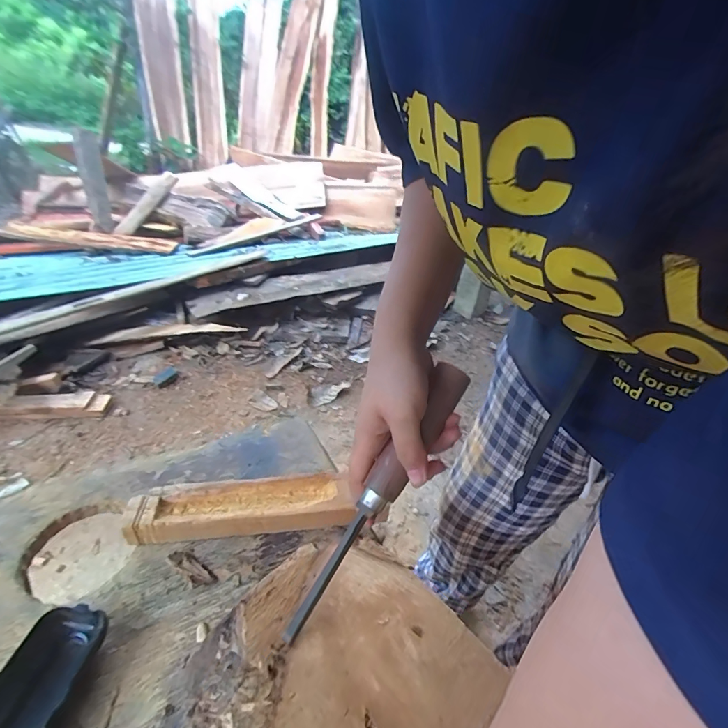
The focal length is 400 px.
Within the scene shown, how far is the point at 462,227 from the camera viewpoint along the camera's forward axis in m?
0.241

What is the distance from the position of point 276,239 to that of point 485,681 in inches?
110.63

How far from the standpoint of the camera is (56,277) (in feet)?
7.228

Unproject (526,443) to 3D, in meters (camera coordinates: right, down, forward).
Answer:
(0.196, 0.097, 0.490)

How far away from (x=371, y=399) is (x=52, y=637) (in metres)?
0.312

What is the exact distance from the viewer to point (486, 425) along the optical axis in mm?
552

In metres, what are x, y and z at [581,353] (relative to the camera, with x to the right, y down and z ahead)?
(0.183, -0.009, 0.340)

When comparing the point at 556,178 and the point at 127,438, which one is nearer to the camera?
the point at 556,178

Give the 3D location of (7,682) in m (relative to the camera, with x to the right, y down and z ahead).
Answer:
(-0.259, 0.231, 0.294)

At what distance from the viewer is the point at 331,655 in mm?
312

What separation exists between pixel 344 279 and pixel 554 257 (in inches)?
85.63

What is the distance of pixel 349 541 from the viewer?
32.2cm

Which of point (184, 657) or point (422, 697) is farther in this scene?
point (184, 657)

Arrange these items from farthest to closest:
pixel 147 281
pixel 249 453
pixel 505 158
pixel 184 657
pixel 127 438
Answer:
1. pixel 147 281
2. pixel 127 438
3. pixel 249 453
4. pixel 184 657
5. pixel 505 158

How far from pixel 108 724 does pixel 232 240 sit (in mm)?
2669

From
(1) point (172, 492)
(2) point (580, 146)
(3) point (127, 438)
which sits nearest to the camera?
(2) point (580, 146)

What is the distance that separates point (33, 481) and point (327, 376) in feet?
3.566

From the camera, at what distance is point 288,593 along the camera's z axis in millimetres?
348

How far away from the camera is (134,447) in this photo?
143.2 centimetres

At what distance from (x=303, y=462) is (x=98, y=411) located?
4.657 ft

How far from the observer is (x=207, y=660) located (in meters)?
0.313

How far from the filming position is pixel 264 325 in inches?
82.99
